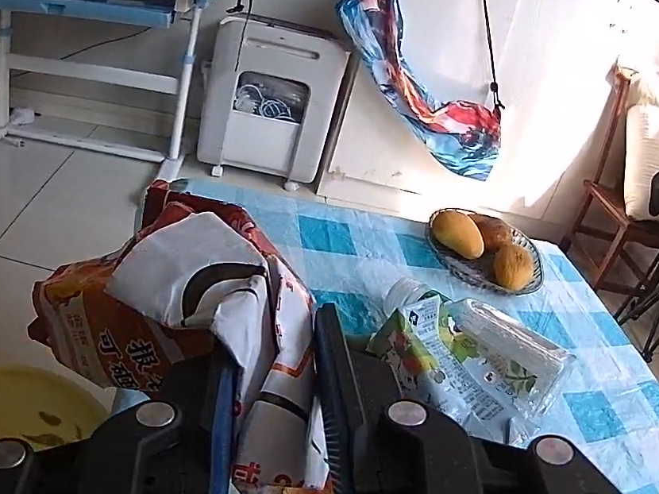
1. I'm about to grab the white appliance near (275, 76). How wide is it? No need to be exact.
35 centimeters
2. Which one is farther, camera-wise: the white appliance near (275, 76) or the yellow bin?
the white appliance
